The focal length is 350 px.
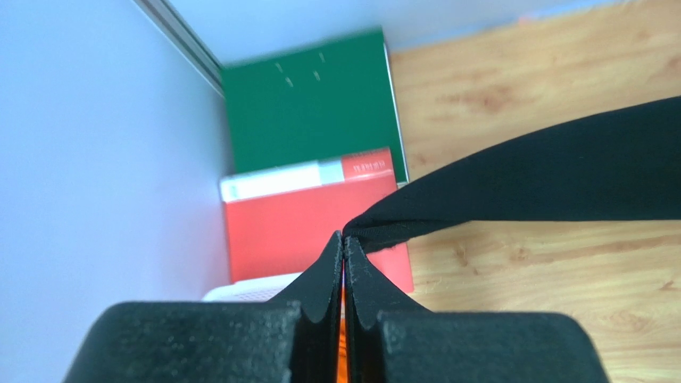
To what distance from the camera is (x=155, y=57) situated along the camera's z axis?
1.691 feet

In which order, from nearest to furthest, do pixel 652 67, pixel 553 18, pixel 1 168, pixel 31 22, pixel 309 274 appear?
pixel 309 274
pixel 1 168
pixel 31 22
pixel 652 67
pixel 553 18

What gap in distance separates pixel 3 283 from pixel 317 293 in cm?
33.1

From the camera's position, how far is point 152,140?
0.48m

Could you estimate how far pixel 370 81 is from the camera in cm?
61.5

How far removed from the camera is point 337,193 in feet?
1.97

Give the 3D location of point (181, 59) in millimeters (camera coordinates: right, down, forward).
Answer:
(-277, -230, 579)

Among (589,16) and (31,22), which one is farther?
(589,16)

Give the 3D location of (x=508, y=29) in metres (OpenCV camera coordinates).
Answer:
(0.312, -0.316, 0.652)

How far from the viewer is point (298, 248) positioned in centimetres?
59.9

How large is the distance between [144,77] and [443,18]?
51.4 cm

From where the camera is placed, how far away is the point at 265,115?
0.65 m

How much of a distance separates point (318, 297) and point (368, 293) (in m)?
0.01

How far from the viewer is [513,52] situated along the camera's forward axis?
63.6cm

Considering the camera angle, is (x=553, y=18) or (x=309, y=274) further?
(x=553, y=18)

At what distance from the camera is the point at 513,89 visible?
0.61m

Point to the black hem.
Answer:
(559, 172)

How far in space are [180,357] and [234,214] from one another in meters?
0.63
